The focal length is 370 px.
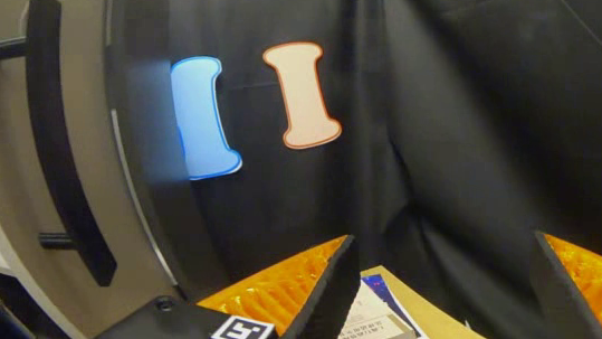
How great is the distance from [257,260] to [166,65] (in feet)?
1.899

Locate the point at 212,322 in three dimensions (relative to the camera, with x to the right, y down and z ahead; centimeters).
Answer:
(-3.0, 5.1, 9.6)

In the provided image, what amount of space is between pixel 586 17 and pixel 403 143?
2.113 ft

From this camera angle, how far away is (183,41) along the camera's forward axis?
81.0 cm

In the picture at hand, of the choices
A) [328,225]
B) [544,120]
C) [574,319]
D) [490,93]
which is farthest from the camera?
[328,225]

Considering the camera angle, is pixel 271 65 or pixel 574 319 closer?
pixel 574 319

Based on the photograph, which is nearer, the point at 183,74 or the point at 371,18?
the point at 183,74

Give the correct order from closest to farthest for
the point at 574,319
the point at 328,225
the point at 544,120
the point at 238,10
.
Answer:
the point at 574,319
the point at 544,120
the point at 238,10
the point at 328,225

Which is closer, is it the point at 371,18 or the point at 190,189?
the point at 190,189

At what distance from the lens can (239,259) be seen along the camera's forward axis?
89.6cm

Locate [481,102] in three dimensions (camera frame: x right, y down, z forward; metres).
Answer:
(0.409, -0.168, 0.717)

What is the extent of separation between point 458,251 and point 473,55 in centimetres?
62.4

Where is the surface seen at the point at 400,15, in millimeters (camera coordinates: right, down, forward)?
(270, -508, 914)

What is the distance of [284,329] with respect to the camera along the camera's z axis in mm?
101

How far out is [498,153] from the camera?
71.5cm

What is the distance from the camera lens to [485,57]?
0.650m

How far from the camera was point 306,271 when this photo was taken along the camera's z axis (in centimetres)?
13.8

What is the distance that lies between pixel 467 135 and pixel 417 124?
0.171m

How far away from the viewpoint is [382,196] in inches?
42.08

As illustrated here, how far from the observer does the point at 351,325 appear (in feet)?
1.895

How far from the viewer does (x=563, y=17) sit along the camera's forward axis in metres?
0.440

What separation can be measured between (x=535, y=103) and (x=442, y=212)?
461mm

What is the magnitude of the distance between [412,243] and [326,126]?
49.1cm
